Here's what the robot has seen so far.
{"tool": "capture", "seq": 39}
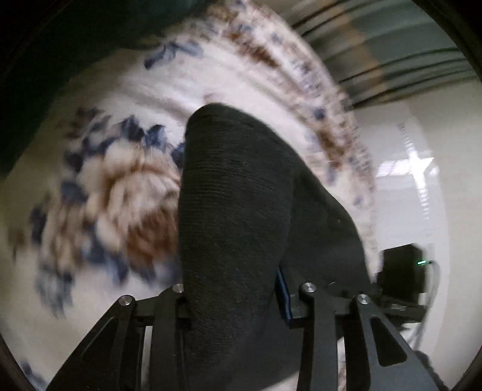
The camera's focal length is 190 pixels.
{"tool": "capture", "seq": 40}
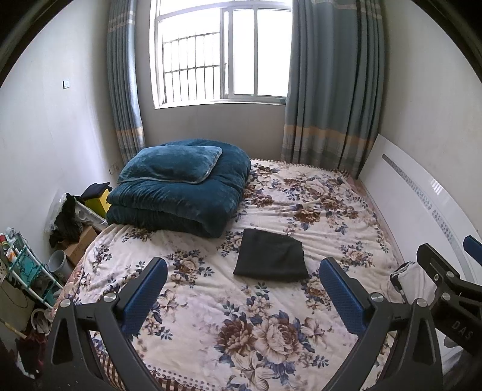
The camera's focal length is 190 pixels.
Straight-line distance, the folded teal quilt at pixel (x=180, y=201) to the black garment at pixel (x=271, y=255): 0.48 m.
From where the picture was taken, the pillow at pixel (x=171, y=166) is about 0.98 m away.
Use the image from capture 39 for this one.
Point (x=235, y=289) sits 0.07 m from the camera.
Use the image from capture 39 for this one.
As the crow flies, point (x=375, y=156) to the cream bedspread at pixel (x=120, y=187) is 1.15 m.
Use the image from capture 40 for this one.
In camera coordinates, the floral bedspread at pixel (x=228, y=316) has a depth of 0.58 m.
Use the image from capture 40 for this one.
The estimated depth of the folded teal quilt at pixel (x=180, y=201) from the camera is 0.82 m.
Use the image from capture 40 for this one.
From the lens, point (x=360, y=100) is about 1.12 m away.
